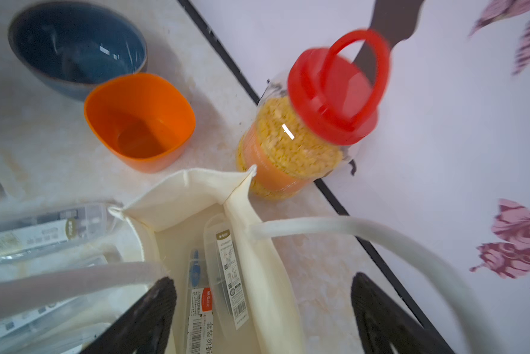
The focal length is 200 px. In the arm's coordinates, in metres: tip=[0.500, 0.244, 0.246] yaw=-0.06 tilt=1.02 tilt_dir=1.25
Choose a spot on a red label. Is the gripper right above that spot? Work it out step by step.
Red label: at (205, 298)
Spot straight below the gripper: (203, 289)
Offset right in the picture ≈ 0.005 m
Offset up in the picture ≈ -0.009 m
Picture right, in the arm's axes = (cos(yaw), sin(yaw)) = (cos(-0.06), sin(-0.06)) = (0.998, -0.060)
Picture up, in the arm's axes = (-sin(yaw), cos(yaw)) = (0.060, 0.998)
Move = offset right × picture right + offset up × picture up = 0.005 × (0.998, -0.060) + (-0.009) × (0.060, 0.998) = (0.004, -0.009) m
Target = tip + move = (0.500, 0.244) + (0.004, -0.009) = (0.504, 0.235) m
Length of the move = √(0.004² + (-0.009)²) = 0.010 m
Lined up (within 0.02 m)? 0.010 < 0.02, so yes
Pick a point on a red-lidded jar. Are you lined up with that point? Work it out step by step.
Red-lidded jar: at (317, 114)
Spot straight below the gripper: (203, 289)
Offset right in the picture ≈ 0.058 m
Offset up in the picture ≈ 0.137 m
Picture right, in the arm's axes = (cos(yaw), sin(yaw)) = (cos(-0.06), sin(-0.06)) = (0.998, -0.060)
Picture up, in the arm's axes = (-sin(yaw), cos(yaw)) = (0.060, 0.998)
Move = offset right × picture right + offset up × picture up = 0.058 × (0.998, -0.060) + 0.137 × (0.060, 0.998) = (0.066, 0.133) m
Target = tip + move = (0.500, 0.244) + (0.066, 0.133) = (0.566, 0.377) m
Length of the move = √(0.066² + 0.133²) = 0.148 m
Lined up (within 0.02 m)? 0.148 ≥ 0.02, so no
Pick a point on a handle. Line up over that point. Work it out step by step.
Handle: at (365, 113)
Spot straight below the gripper: (203, 289)
Offset right in the picture ≈ 0.095 m
Offset up in the picture ≈ 0.135 m
Picture right, in the arm's axes = (cos(yaw), sin(yaw)) = (cos(-0.06), sin(-0.06)) = (0.998, -0.060)
Picture up, in the arm's axes = (-sin(yaw), cos(yaw)) = (0.060, 0.998)
Move = offset right × picture right + offset up × picture up = 0.095 × (0.998, -0.060) + 0.135 × (0.060, 0.998) = (0.103, 0.129) m
Target = tip + move = (0.500, 0.244) + (0.103, 0.129) = (0.603, 0.373) m
Length of the move = √(0.103² + 0.129²) = 0.165 m
Lined up to begin with (within 0.02 m)? 0.165 ≥ 0.02, so no
